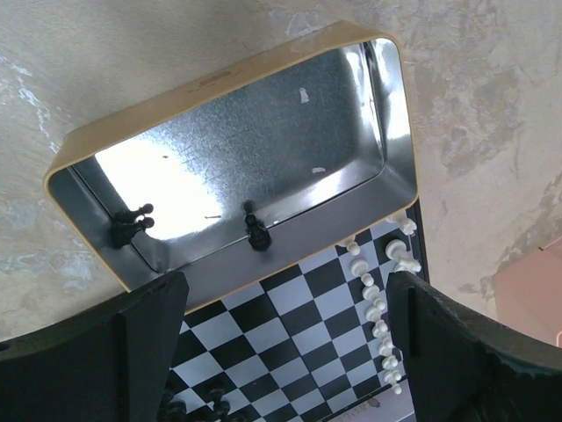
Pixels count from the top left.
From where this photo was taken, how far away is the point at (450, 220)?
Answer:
It's about 34.2 centimetres away.
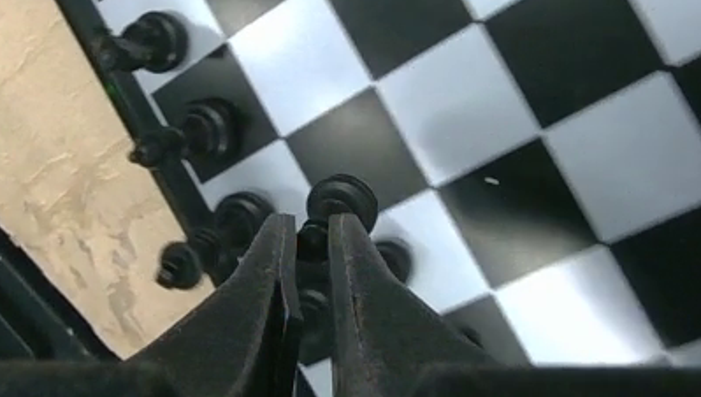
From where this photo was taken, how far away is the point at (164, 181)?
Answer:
It's about 23.2 centimetres away.
